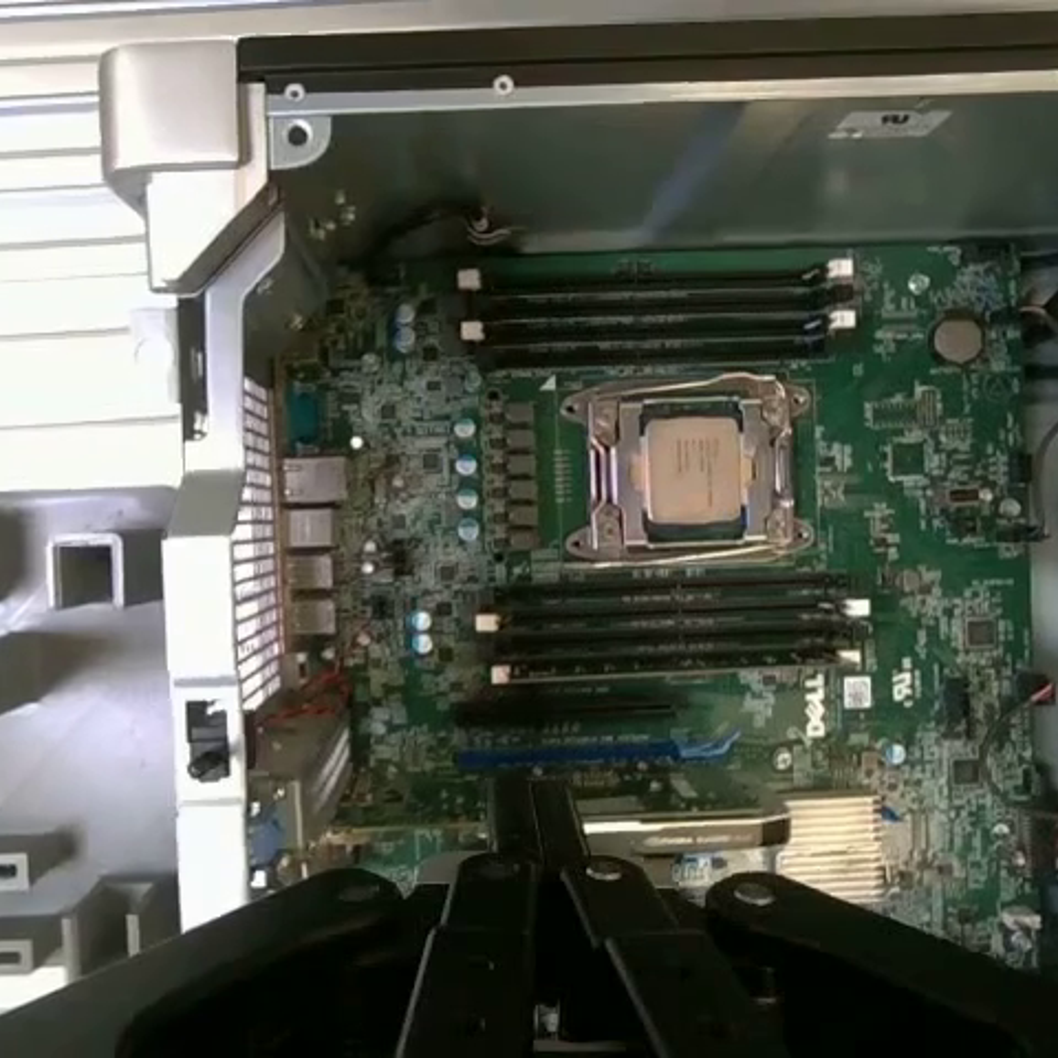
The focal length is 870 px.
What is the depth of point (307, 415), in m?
0.35
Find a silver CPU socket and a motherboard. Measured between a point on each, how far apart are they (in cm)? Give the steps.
Silver CPU socket: at (691, 457), depth: about 35.0 cm
Motherboard: at (660, 530), depth: about 35.4 cm
Gap in the image plane: about 3.2 cm
Depth gap = 35.4 - 35.0 = 0.4 cm
Straight-line distance = sqrt(gap in the image plane^2 + depth gap^2) = sqrt(3.2^2 + 0.4^2) = 3.2 cm
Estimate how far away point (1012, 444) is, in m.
0.35
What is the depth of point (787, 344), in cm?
35.3
